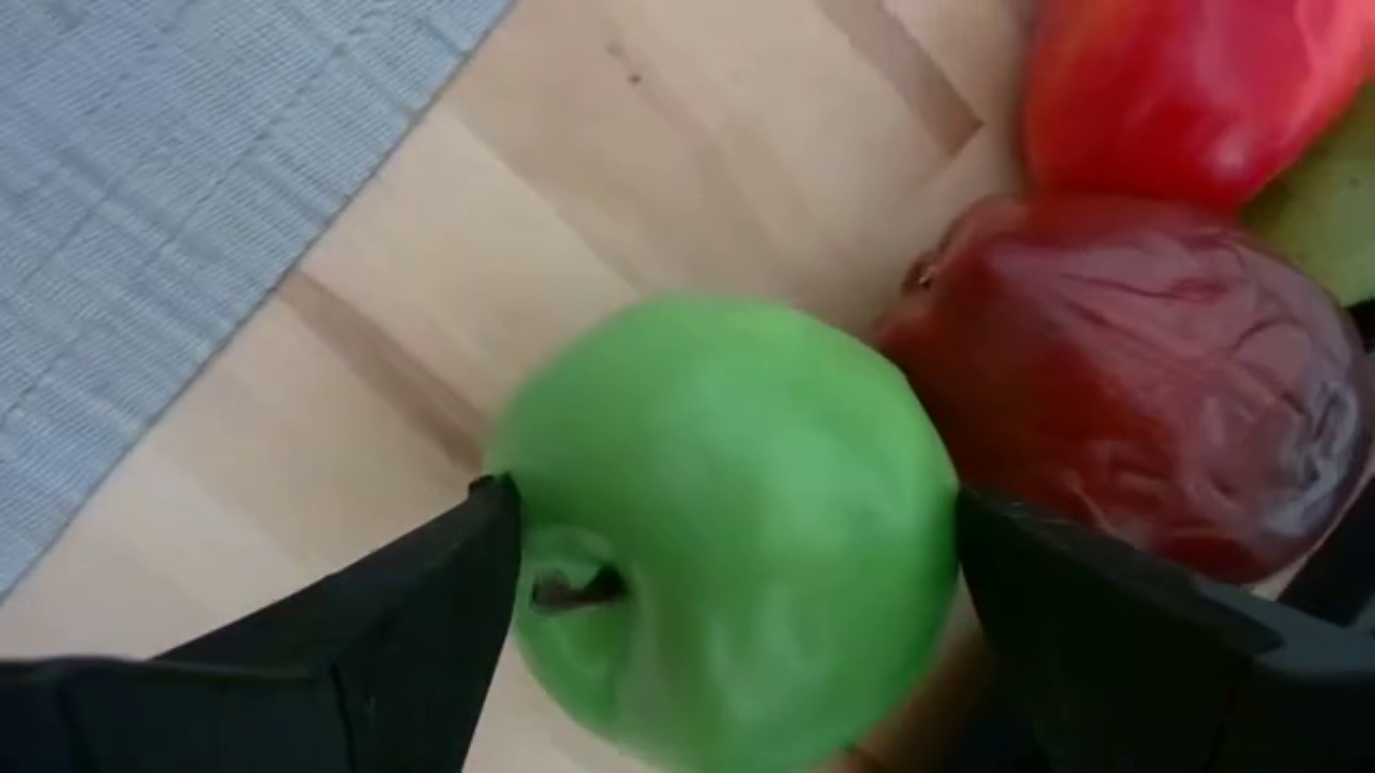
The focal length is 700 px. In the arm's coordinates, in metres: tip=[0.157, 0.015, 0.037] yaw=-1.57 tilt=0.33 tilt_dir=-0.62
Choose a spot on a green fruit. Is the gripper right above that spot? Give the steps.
Green fruit: pixel (718, 449)
Where the gripper would land: (749, 509)
Gap right in the image ~ -0.008 m
Gap up in the image ~ 0.013 m
Image right, in the arm's axes = (cos(yaw), sin(yaw)) = (cos(-1.57), sin(-1.57)) = (0.001, -1.000)
Image up, in the arm's axes = (-sin(yaw), cos(yaw)) = (1.000, 0.001)
Move = gap right * image right + gap up * image up = -0.008 * (0.001, -1.000) + 0.013 * (1.000, 0.001) = (0.013, 0.008) m
Target = tip + move = (0.157, 0.015) + (0.013, 0.008) = (0.170, 0.023) m
Length of the move = sqrt(0.013**2 + 0.008**2) = 0.015 m
Lined up (within 0.02 m)? 0.015 < 0.02, so yes
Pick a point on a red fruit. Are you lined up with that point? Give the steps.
Red fruit: pixel (1187, 89)
Where the gripper would land: (749, 509)
Gap right in the image ~ 0.099 m
Gap up in the image ~ 0.079 m
Image right, in the arm's axes = (cos(yaw), sin(yaw)) = (cos(-1.57), sin(-1.57)) = (0.001, -1.000)
Image up, in the arm's axes = (-sin(yaw), cos(yaw)) = (1.000, 0.001)
Move = gap right * image right + gap up * image up = 0.099 * (0.001, -1.000) + 0.079 * (1.000, 0.001) = (0.079, -0.099) m
Target = tip + move = (0.157, 0.015) + (0.079, -0.099) = (0.236, -0.084) m
Length of the move = sqrt(0.079**2 + (-0.099)**2) = 0.127 m
Lined up (within 0.02 m)? 0.127 >= 0.02, so no
